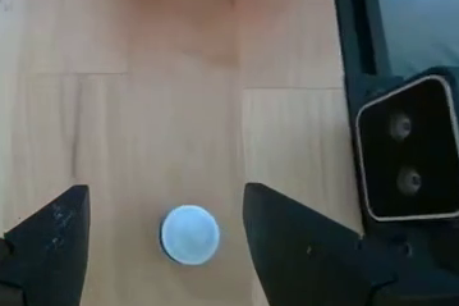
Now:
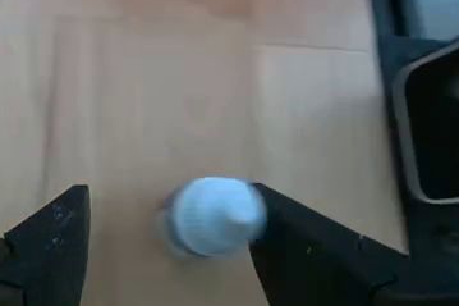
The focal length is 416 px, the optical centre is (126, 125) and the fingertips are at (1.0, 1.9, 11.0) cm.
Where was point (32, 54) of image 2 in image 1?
[60, 103]
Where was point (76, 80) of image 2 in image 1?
[94, 122]
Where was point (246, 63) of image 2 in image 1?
[232, 104]
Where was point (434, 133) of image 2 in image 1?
[379, 162]
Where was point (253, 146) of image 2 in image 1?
[237, 170]
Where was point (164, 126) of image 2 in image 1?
[164, 156]
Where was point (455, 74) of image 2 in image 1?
[391, 117]
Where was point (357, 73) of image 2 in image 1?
[328, 108]
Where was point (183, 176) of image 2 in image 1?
[179, 196]
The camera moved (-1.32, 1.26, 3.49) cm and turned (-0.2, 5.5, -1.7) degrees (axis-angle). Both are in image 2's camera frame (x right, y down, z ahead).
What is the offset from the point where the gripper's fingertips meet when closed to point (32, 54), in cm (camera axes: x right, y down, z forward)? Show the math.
Same point in image 1: (60, 103)
Lens distortion: small
Without the rotation = (60, 103) rotated by (0.2, -5.5, 1.7) degrees = (19, 98)
Shift in y = 98 - 54 = 44 px
Pixels from centre = 98 - 125 = -27 px
Depth = (focal length × move down - pixels from centre × move ahead) / shift = (416 × 1.26 - (-27) × 3.49) / 44 = (524.16 - (-94.23)) / 44 = 618.39 / 44 = 14.1 cm
Right of the camera = (x - centre x) × depth / focal length = (32 - 126) × 14.1 / 416 = -3.2 cm
Down from the camera = (y - centre y) × depth / focal length = (54 - 125) × 14.1 / 416 = -2.4 cm
From the fingertips = (right, down, depth) - fingertips = (-3.2, -2.4, 14.1) - (1.0, 1.9, 11.0) = (-4.2, -4.3, 3.1) cm
Between the fingers? no
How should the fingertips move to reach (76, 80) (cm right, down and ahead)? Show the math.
Same point in image 1: (94, 122)
Lens distortion: small
Without the rotation = (94, 122) rotated by (0.2, -5.5, 1.7) degrees = (54, 119)
Shift in y = 119 - 80 = 39 px
Pixels from centre = 119 - 125 = -6 px
Depth = (focal length × move down - pixels from centre × move ahead) / shift = (416 × 1.26 - (-6) × 3.49) / 39 = (524.16 - (-20.94)) / 39 = 545.1 / 39 = 14.0 cm
Right of the camera = (x - centre x) × depth / focal length = (76 - 126) × 14.0 / 416 = -1.7 cm
Down from the camera = (y - centre y) × depth / focal length = (80 - 125) × 14.0 / 416 = -1.5 cm
From the fingertips = (right, down, depth) - fingertips = (-1.7, -1.5, 14.0) - (1.0, 1.9, 11.0) = (-2.7, -3.4, 3.0) cm
Between the fingers? no
